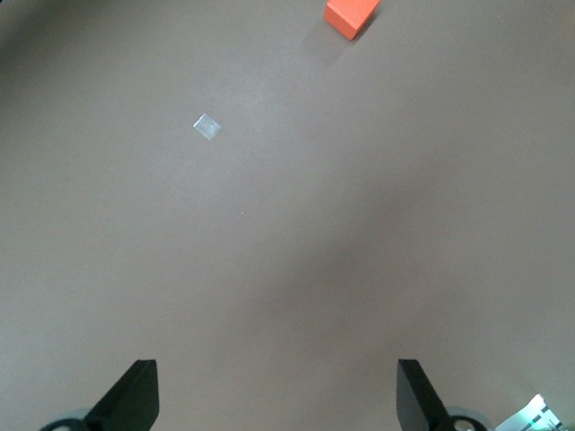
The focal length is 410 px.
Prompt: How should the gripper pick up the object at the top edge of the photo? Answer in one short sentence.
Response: Move so the whole block is in view, then close the fingers on two opposite flat sides.

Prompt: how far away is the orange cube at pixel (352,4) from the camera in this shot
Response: About 49.0 centimeters.

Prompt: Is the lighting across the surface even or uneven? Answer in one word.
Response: Uneven

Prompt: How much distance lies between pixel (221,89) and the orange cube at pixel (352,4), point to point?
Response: About 19.8 centimeters.

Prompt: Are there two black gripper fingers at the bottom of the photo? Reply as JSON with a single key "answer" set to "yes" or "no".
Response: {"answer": "yes"}

